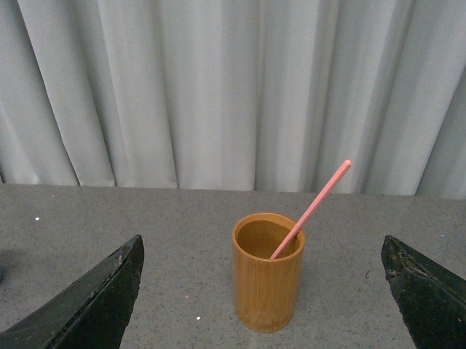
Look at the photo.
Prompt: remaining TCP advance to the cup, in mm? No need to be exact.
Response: approx. 138 millimeters

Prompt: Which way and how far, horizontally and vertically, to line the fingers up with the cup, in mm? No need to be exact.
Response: 27 millimeters right / 186 millimeters down

